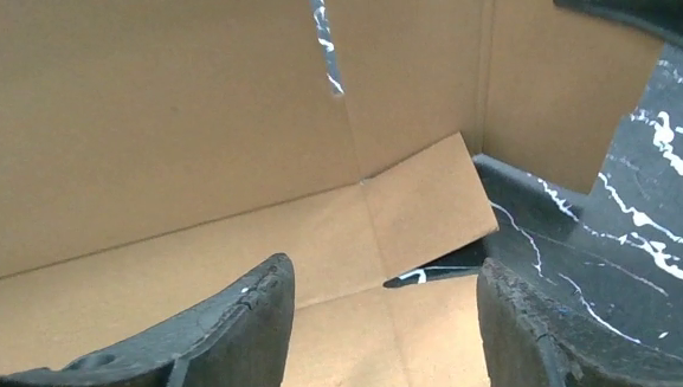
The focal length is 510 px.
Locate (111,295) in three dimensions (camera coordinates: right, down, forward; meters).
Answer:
(-0.110, 0.050, 0.258)

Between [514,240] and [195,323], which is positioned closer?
[195,323]

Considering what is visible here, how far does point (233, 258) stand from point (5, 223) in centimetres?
9.9

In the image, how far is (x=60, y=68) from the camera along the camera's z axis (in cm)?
18.4

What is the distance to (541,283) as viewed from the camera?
0.741 ft

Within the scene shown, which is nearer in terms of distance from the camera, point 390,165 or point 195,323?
point 195,323

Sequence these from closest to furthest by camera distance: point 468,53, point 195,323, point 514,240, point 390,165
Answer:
point 195,323
point 468,53
point 514,240
point 390,165

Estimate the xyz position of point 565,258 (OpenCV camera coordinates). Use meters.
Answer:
(0.105, 0.031, 0.230)

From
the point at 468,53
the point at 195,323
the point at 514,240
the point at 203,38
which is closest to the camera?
the point at 195,323

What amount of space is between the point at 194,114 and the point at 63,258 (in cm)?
12.1

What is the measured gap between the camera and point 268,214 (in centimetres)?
26.9

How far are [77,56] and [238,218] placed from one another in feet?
0.37

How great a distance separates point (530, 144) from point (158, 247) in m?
0.19

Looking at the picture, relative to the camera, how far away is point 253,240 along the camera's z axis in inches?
10.31

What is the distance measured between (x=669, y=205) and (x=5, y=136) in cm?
28.9

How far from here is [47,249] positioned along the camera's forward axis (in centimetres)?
26.3

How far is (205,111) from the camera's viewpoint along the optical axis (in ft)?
0.69

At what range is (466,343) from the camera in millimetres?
216

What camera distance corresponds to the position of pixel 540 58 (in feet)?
0.63

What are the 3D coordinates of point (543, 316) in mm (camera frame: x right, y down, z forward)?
(40, 24, 96)

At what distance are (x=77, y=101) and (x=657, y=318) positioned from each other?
0.819 feet

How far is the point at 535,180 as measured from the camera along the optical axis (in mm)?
255

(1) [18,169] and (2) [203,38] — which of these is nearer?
(2) [203,38]
